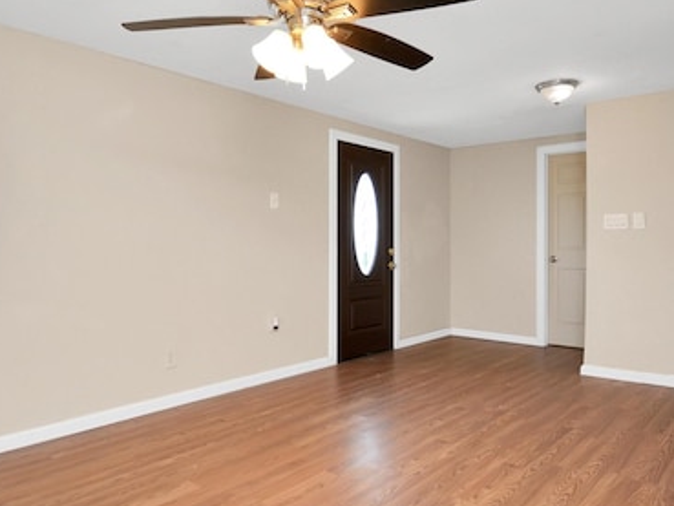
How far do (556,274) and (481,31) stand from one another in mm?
3807

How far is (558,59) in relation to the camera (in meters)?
3.62

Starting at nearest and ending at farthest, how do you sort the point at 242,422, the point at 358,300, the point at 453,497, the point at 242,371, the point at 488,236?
the point at 453,497 → the point at 242,422 → the point at 242,371 → the point at 358,300 → the point at 488,236

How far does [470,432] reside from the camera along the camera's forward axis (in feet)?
11.3

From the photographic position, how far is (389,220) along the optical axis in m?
6.01

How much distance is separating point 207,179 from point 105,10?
149 cm

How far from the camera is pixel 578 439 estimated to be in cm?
331

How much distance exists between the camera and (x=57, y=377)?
3345 mm

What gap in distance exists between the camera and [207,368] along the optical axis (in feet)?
13.7

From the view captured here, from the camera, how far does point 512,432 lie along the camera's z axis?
11.3ft

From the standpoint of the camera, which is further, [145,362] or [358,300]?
[358,300]

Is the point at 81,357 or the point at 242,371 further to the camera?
the point at 242,371

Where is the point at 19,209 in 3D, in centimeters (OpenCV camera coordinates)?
(-187, -26, 317)

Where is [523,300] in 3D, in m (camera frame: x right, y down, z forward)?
(2.20, 0.56, 6.38)

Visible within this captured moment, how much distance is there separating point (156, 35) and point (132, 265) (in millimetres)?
1505

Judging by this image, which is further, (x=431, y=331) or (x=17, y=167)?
(x=431, y=331)

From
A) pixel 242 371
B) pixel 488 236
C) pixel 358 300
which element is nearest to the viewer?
pixel 242 371

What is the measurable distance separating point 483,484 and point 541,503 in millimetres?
287

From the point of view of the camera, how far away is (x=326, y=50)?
209cm

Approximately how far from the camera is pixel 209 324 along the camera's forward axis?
4.19 meters

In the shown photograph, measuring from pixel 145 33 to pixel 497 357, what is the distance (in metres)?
4.46

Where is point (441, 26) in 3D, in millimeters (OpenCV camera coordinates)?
(592, -1289, 3063)

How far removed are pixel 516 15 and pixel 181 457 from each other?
3.07m
